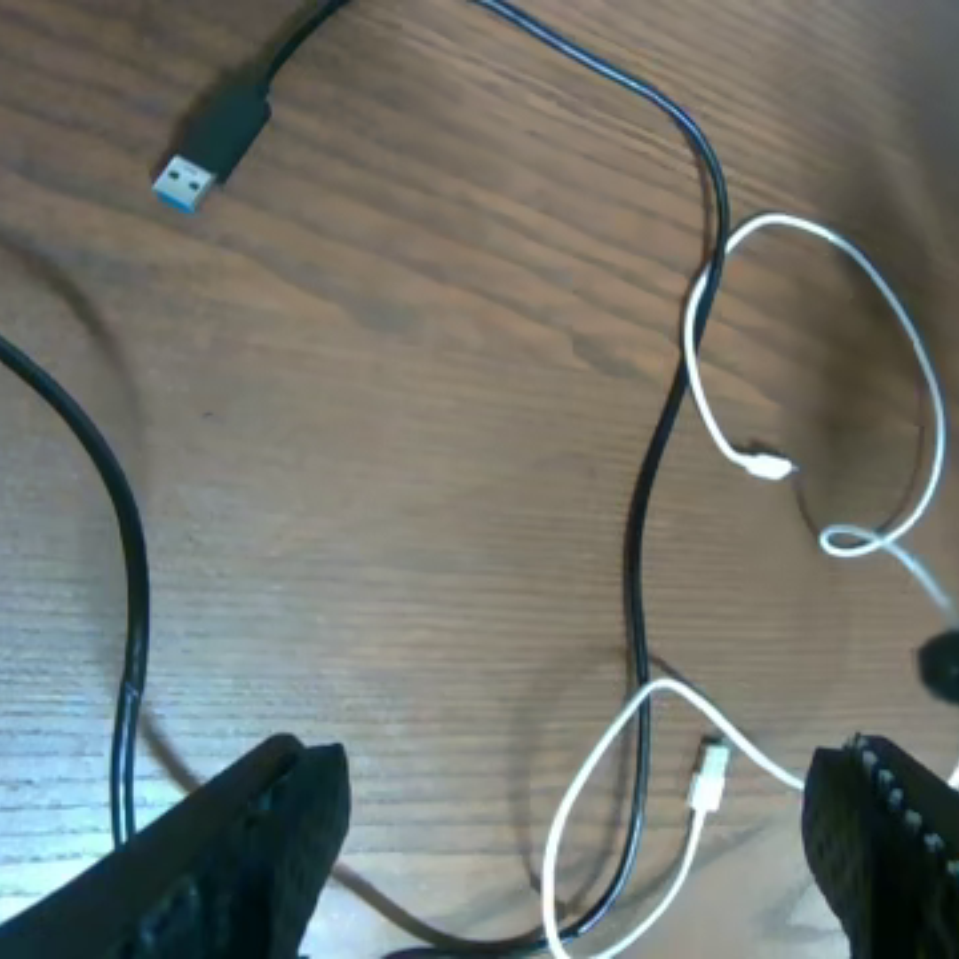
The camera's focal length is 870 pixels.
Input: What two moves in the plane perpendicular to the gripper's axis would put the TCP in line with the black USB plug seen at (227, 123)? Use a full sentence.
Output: The alignment correction needed for the black USB plug seen at (227, 123) in the end effector's frame is 100 mm left and 56 mm up.
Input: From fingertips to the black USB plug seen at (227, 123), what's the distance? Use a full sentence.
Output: Distance from the claw tips to the black USB plug seen at (227, 123) is estimated at 226 mm.
